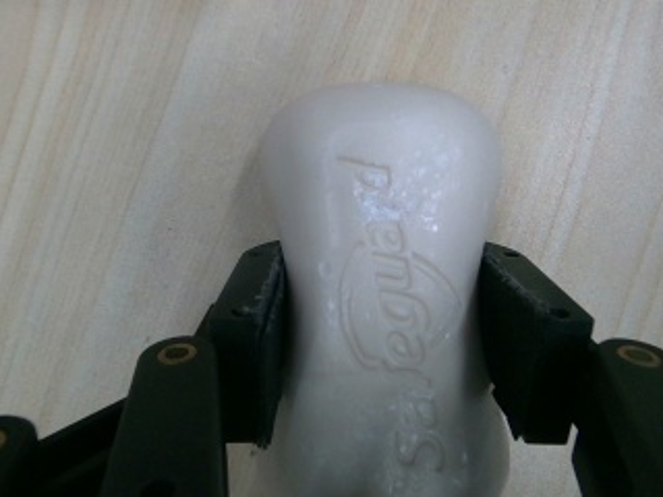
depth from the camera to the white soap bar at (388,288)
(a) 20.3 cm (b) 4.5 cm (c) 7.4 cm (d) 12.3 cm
c
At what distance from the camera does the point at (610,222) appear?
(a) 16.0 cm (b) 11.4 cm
b
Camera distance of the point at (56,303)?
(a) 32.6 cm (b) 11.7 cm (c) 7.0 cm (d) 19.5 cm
b
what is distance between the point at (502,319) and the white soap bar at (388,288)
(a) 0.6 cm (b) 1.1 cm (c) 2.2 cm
c
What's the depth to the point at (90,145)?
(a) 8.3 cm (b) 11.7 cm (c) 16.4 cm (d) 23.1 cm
b
